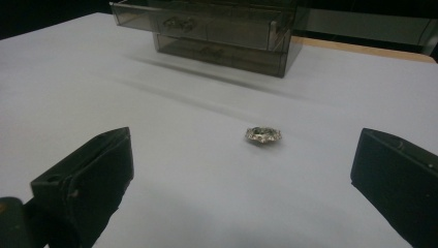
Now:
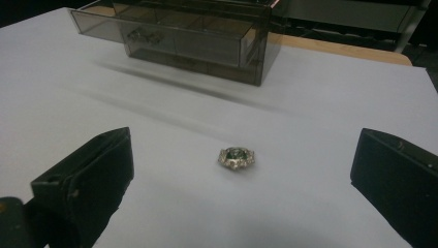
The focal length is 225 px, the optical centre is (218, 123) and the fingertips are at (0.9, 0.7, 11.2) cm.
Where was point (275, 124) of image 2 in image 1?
[299, 109]
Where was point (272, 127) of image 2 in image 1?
[296, 112]
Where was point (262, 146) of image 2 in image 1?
[288, 127]
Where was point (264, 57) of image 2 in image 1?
[289, 49]
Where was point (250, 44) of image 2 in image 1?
[277, 32]
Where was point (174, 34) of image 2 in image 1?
[206, 21]
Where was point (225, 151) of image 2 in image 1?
[252, 129]
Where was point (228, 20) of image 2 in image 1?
[257, 10]
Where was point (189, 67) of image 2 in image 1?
[214, 60]
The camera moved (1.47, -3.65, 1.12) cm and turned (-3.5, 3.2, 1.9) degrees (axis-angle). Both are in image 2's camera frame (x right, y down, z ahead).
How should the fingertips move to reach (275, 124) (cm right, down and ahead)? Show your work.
In image 1: (299, 109)
Lens distortion: small
With the camera's turn undone = (299, 109) rotated by (3.5, -3.2, -1.9) degrees = (285, 93)
Disparity in y = 93 - 124 = -31 px
Pixels from centre = 93 - 123 = -30 px
Depth = (focal length * move down - pixels from centre * move ahead) / disparity = (225 * (-3.65) - (-30) * 1.12) / (-31) = (-821.25 - (-33.6)) / (-31) = -787.65 / (-31) = 25.4 cm
Right of the camera = (x - centre x) * depth / focal length = (275 - 218) * 25.4 / 225 = 6.4 cm
Down from the camera = (y - centre y) * depth / focal length = (124 - 123) * 25.4 / 225 = 0.1 cm
From the fingertips = (right, down, depth) - fingertips = (6.4, 0.1, 25.4) - (0.9, 0.7, 11.2) = (5.5, -0.6, 14.2) cm
Between the fingers? no
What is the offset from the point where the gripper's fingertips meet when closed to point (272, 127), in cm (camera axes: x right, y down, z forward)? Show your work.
In image 1: (296, 112)
Lens distortion: small
With the camera's turn undone = (296, 112) rotated by (3.5, -3.2, -1.9) degrees = (282, 96)
Disparity in y = 96 - 127 = -31 px
Pixels from centre = 96 - 123 = -27 px
Depth = (focal length * move down - pixels from centre * move ahead) / disparity = (225 * (-3.65) - (-27) * 1.12) / (-31) = (-821.25 - (-30.24)) / (-31) = -791.01 / (-31) = 25.5 cm
Right of the camera = (x - centre x) * depth / focal length = (272 - 218) * 25.5 / 225 = 6.1 cm
Down from the camera = (y - centre y) * depth / focal length = (127 - 123) * 25.5 / 225 = 0.5 cm
From the fingertips = (right, down, depth) - fingertips = (6.1, 0.5, 25.5) - (0.9, 0.7, 11.2) = (5.2, -0.2, 14.3) cm
Between the fingers? no
